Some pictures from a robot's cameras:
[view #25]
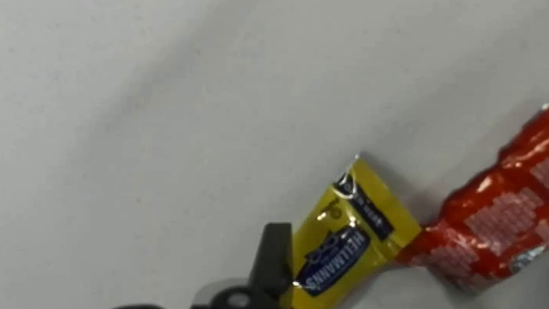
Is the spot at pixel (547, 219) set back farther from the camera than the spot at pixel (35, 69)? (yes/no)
No.
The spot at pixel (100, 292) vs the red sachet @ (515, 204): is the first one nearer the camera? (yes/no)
No.
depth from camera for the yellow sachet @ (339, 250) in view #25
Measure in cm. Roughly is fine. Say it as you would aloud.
Sixteen centimetres.
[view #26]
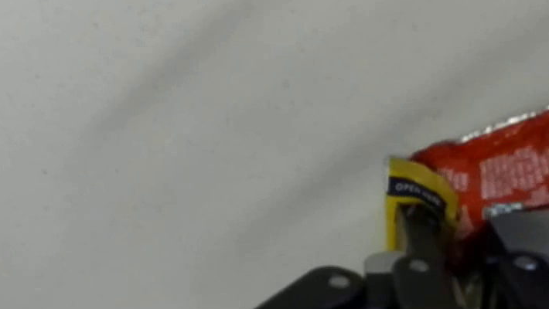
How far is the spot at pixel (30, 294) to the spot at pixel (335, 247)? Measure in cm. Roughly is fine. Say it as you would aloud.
Eleven centimetres.
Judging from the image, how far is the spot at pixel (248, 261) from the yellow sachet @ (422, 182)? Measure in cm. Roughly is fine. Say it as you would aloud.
Seven centimetres.
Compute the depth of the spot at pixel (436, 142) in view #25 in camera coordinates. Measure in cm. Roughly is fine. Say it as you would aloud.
Sixteen centimetres.
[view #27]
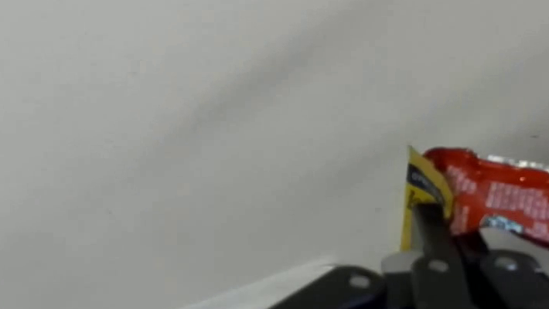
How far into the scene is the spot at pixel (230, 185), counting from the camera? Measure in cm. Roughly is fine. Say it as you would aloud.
Twenty-four centimetres.
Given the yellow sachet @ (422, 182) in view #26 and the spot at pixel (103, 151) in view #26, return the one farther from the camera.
The spot at pixel (103, 151) in view #26.
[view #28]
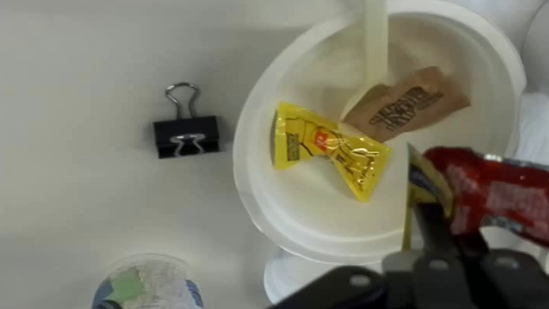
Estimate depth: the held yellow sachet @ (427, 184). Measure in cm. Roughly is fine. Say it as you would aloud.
Sixteen centimetres.
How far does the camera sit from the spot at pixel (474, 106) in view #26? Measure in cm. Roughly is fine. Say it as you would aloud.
Fifteen centimetres.
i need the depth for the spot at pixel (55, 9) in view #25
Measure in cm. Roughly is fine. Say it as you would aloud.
Sixteen centimetres.
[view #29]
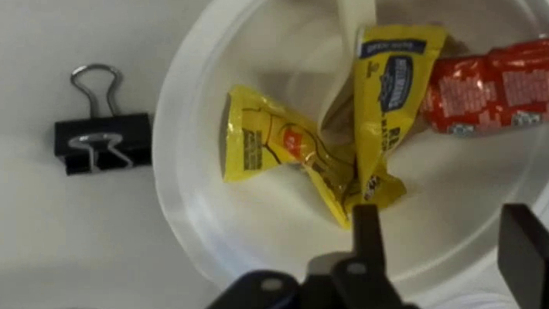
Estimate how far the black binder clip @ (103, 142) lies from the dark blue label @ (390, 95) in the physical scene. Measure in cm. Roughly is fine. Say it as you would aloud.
Eleven centimetres.
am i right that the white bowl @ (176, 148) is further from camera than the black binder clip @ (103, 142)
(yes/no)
No.
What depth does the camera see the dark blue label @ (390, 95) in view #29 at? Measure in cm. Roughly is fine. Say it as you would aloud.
Twenty centimetres.
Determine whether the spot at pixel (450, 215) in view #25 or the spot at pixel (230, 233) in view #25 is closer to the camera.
The spot at pixel (450, 215) in view #25.
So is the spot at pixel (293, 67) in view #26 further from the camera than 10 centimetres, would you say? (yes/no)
Yes.
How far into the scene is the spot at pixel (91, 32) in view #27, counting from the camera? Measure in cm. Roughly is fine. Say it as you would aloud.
Twenty-two centimetres.
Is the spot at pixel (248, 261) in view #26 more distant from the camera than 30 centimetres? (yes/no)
No.
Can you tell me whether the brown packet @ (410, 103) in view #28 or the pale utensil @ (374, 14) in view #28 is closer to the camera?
The pale utensil.
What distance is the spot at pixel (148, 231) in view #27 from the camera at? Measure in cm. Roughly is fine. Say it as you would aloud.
Twenty-five centimetres.
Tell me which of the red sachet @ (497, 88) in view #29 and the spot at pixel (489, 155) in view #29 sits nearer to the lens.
The red sachet @ (497, 88) in view #29.
